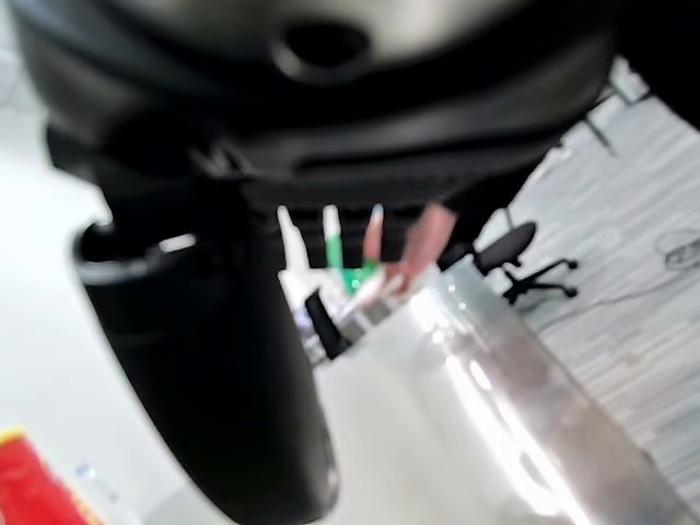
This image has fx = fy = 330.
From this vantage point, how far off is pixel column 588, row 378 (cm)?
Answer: Close to 133.2 cm.
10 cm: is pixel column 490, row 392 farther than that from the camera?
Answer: Yep
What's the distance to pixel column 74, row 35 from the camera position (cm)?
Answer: The camera is 3.9 cm from pixel column 74, row 35.
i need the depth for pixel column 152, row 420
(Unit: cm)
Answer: Around 7.1 cm.
